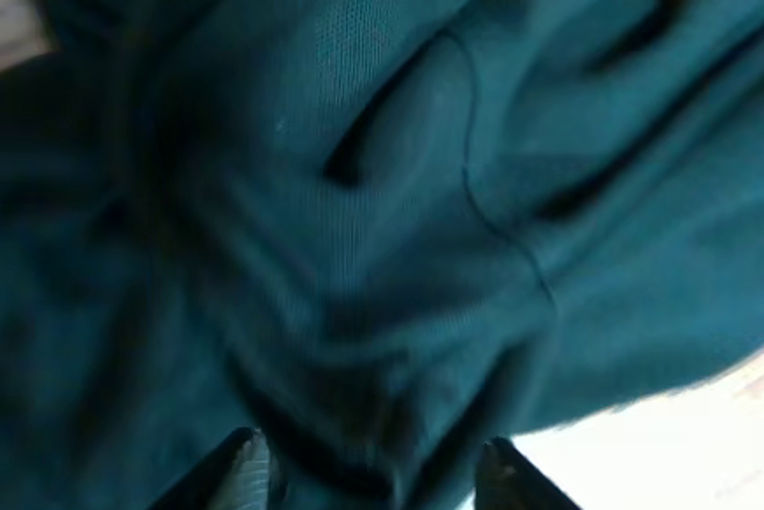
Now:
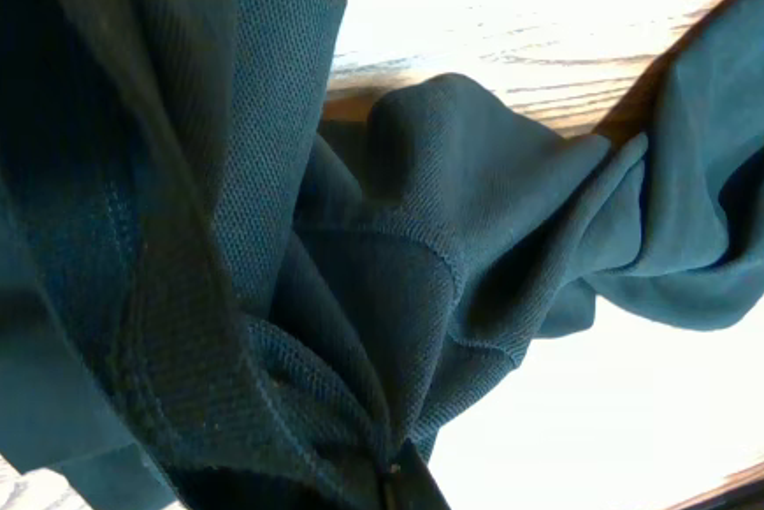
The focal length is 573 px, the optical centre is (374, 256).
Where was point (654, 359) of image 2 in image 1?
[721, 396]
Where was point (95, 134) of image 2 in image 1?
moved
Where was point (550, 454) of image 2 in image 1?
out of view
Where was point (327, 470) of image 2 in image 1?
on the gripper
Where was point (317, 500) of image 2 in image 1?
on the gripper
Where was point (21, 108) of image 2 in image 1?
moved
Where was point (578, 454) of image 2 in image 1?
out of view
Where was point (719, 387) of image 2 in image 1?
out of view
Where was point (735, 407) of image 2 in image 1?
out of view
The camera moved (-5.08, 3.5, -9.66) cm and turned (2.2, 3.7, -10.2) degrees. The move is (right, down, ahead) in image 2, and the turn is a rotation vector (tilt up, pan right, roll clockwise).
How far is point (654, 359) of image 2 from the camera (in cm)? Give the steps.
Same point in image 1: (721, 396)
Lens distortion: small
With the camera's turn undone = (721, 396) rotated by (-2.2, -3.7, 10.2) degrees = (645, 469)
Shift in y = 469 − 359 = 110 px
Pixels from centre = 469 − 256 = 213 px
Depth = (focal length × move down − pixels from centre × move ahead) ÷ shift = (573 × 3.5 − 213 × (-9.66)) ÷ 110 = (2005.5 − (-2057.58)) ÷ 110 = 4063.08 ÷ 110 = 36.9 cm
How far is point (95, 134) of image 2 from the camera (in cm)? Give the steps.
Same point in image 1: it moved, so can't triangulate
Depth by eye ≈ 9.6 cm
